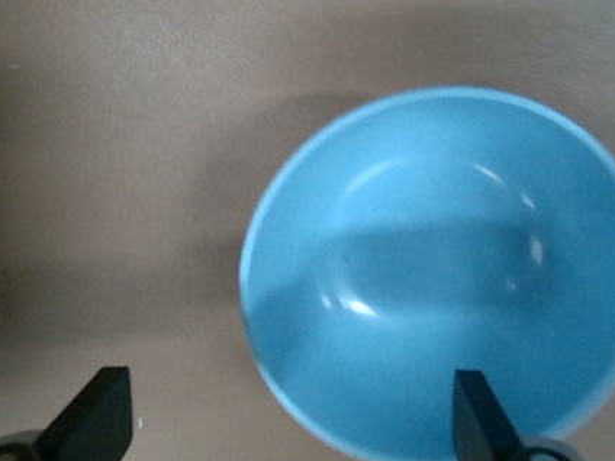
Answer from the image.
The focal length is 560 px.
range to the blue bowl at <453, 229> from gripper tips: 9.2 cm.
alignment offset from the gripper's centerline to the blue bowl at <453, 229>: Right by 5.9 cm and up by 4.3 cm.
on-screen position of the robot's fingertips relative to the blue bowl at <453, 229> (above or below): Below.
